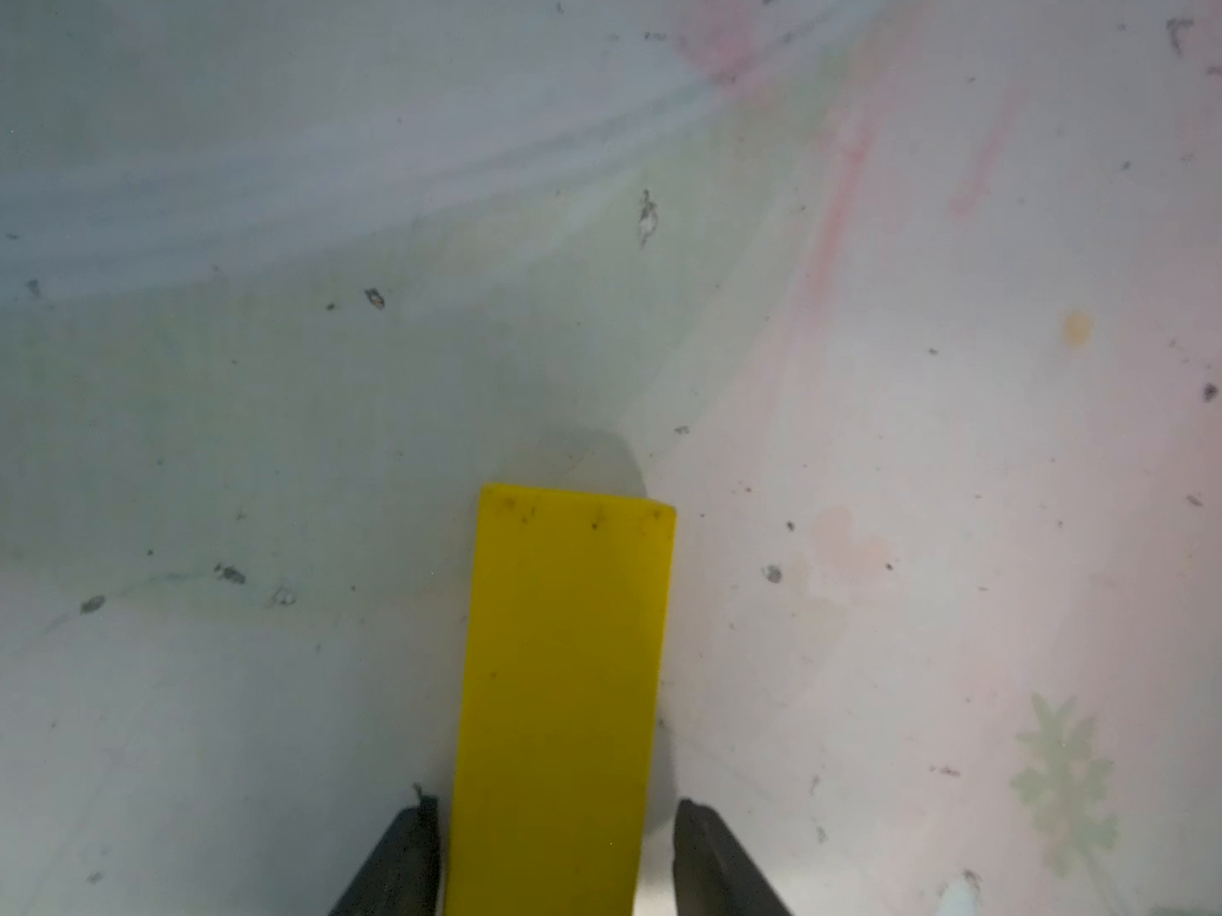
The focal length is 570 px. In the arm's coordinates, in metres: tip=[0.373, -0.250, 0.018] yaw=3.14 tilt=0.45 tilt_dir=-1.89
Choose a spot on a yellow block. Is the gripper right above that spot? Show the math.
Yellow block: pixel (565, 695)
Going straight down, the gripper lands at: (556, 810)
Error right in the picture ≈ -0.001 m
Error up in the picture ≈ 0.024 m
Picture right, in the arm's axes = (cos(yaw), sin(yaw)) = (cos(3.14), sin(3.14)) = (-1.000, 0.002)
Picture up, in the arm's axes = (-sin(yaw), cos(yaw)) = (-0.002, -1.000)
Move = error right × picture right + error up × picture up = -0.001 × (-1.000, 0.002) + 0.024 × (-0.002, -1.000) = (0.001, -0.024) m
Target = tip + move = (0.373, -0.250) + (0.001, -0.024) = (0.374, -0.274) m
Distance to move = √(0.001² + (-0.024)²) = 0.024 m
Lined up (within 0.02 m)? 0.024 ≥ 0.02, so no
